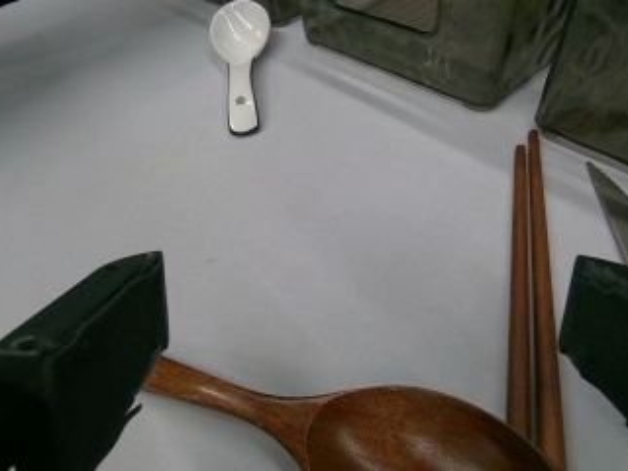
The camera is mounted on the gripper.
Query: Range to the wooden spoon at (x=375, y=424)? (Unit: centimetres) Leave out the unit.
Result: 12.1
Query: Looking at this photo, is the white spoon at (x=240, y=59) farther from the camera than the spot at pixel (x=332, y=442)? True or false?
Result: true
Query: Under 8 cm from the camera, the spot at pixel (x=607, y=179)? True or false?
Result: false
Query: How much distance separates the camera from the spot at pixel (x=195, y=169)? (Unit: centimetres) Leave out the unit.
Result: 22.3
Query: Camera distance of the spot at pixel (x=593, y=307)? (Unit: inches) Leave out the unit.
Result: 3.0
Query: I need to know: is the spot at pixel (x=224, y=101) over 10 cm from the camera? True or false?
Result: true
